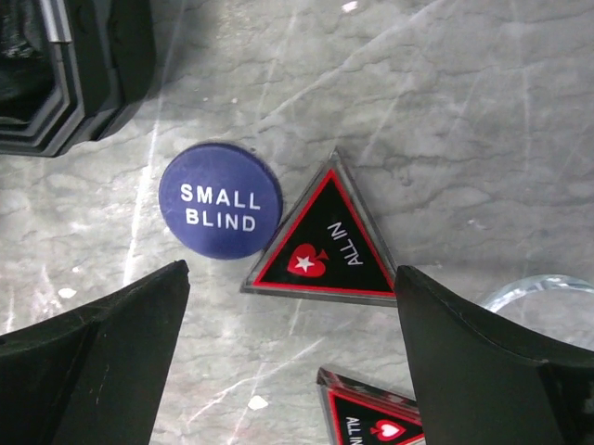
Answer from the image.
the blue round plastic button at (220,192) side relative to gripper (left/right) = left
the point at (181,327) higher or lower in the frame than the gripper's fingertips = lower
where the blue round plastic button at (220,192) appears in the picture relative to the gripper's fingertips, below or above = above
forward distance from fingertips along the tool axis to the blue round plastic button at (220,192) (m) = 0.025
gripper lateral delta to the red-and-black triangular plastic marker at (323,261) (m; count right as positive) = +0.013
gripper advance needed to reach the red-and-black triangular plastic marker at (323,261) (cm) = 0.9
